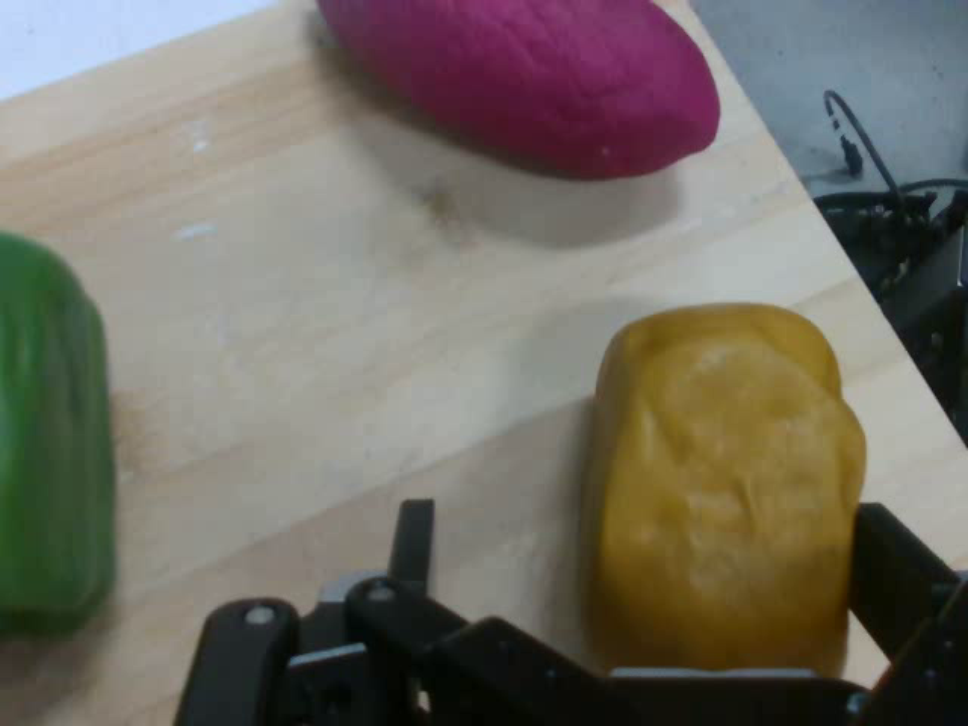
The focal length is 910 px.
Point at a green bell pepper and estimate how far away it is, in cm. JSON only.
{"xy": [46, 456], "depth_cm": 16.4}
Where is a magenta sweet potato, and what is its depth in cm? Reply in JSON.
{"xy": [531, 76], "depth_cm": 22.1}
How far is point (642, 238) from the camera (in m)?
0.25
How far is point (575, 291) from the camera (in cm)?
24.6
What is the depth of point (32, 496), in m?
0.16
